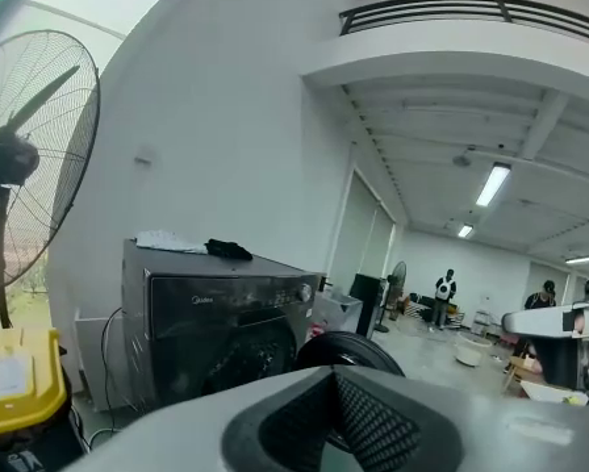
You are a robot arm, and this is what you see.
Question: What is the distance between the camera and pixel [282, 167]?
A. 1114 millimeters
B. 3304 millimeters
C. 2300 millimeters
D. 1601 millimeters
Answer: D

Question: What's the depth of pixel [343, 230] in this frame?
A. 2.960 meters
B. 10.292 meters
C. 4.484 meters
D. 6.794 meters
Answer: A

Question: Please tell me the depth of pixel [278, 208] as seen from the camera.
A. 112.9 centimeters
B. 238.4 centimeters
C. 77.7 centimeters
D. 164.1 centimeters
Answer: D

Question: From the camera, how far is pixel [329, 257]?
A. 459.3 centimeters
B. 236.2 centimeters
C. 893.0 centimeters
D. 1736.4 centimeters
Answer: B

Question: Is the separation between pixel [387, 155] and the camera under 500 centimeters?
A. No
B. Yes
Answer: B

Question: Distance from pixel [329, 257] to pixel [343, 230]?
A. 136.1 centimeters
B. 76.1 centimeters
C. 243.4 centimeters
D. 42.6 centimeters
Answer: B

